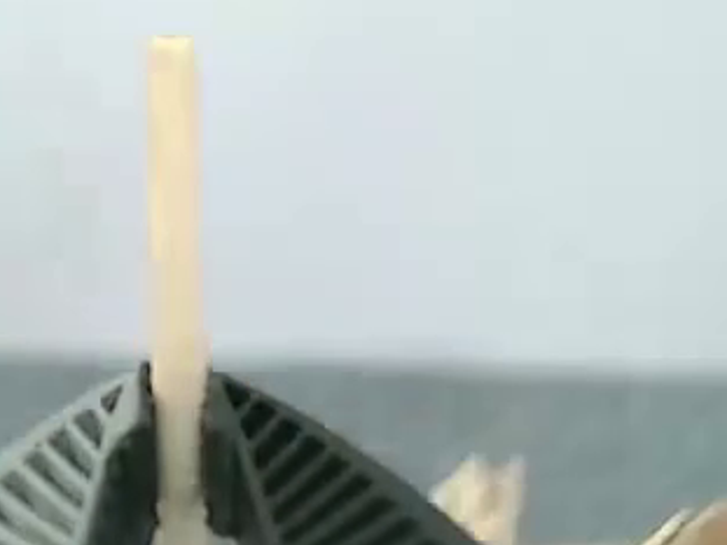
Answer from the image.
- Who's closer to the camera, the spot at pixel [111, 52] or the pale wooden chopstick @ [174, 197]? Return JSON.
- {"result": "pale wooden chopstick @ [174, 197]"}
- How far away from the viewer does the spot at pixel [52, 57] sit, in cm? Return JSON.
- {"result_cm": 43.2}
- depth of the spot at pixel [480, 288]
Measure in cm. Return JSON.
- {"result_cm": 60.4}
